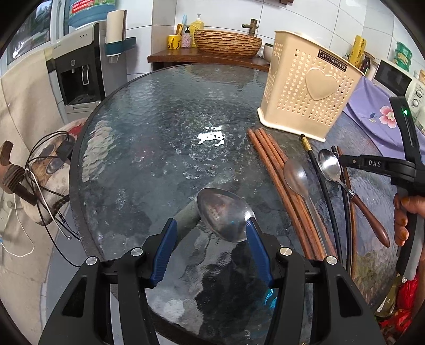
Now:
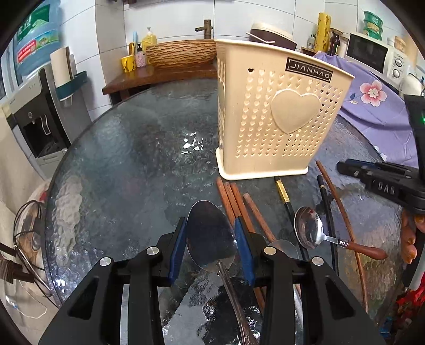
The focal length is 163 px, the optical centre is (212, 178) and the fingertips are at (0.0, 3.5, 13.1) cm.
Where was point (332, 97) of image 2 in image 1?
[346, 83]
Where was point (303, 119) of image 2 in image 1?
[325, 91]
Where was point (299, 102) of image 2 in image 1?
[324, 79]
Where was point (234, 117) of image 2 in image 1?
[282, 77]
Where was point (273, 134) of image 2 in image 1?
[304, 97]
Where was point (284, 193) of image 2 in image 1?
[308, 144]
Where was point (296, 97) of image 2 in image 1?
[322, 75]
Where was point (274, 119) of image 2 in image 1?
[307, 85]
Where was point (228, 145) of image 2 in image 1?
[273, 98]
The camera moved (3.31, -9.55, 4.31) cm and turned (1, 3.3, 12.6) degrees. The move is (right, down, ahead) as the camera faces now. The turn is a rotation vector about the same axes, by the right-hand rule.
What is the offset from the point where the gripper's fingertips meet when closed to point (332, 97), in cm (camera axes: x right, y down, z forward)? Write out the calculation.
Same point in image 1: (346, 83)
Lens distortion: too large to triangulate
Depth ≈ 11.7 cm
Right of the camera ≈ 12.2 cm
Down from the camera ≈ -8.2 cm
From the fingertips = (right, down, depth) - fingertips = (12.2, -8.2, 11.7) - (0.0, 3.5, 13.1) = (12.2, -11.7, -1.4) cm
If I closed now, would that point be between the fingertips? no
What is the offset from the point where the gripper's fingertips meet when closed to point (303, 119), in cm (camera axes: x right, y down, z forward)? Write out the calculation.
Same point in image 1: (325, 91)
Lens distortion: too large to triangulate
Depth ≈ 13.9 cm
Right of the camera ≈ 9.3 cm
Down from the camera ≈ -6.0 cm
From the fingertips = (right, down, depth) - fingertips = (9.3, -6.0, 13.9) - (0.0, 3.5, 13.1) = (9.3, -9.5, 0.8) cm
If I closed now, would that point be between the fingertips? no
